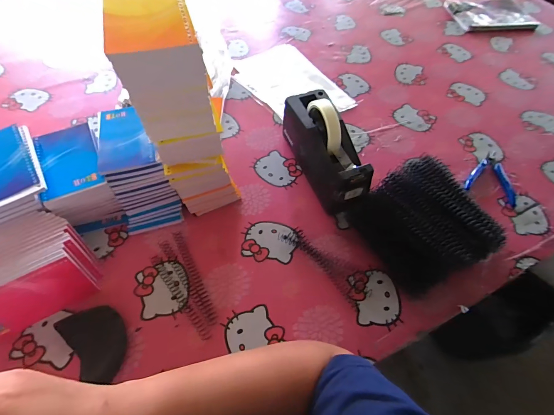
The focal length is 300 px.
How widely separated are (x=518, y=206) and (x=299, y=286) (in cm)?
40.5

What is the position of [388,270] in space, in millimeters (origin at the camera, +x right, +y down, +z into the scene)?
(163, 93, 444)

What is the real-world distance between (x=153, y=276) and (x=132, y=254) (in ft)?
0.17

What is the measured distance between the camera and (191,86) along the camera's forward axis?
318 millimetres

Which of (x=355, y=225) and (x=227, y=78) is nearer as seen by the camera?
(x=355, y=225)

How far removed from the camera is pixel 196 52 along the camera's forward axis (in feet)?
0.93

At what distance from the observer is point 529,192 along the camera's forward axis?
564 mm

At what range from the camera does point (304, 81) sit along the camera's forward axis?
682 millimetres

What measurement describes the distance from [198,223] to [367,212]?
0.887 feet

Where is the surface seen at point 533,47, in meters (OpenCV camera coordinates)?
(0.685, -0.430, 0.812)

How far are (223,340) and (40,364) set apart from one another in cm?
23.1

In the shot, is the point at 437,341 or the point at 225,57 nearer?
the point at 225,57

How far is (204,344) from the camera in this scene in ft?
1.32

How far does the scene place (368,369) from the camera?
29.8 cm

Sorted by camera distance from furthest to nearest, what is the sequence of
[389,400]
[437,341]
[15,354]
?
[437,341] → [15,354] → [389,400]

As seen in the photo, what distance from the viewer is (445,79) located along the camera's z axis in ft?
2.34

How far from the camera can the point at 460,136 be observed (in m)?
0.62

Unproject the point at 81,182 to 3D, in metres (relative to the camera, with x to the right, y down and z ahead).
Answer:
(-0.274, -0.035, 0.424)

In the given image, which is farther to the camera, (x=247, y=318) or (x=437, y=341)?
(x=437, y=341)

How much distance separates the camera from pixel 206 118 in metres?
0.36

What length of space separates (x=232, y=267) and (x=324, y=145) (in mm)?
240

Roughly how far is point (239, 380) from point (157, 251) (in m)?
0.26

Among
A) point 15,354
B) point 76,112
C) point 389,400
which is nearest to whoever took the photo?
point 389,400
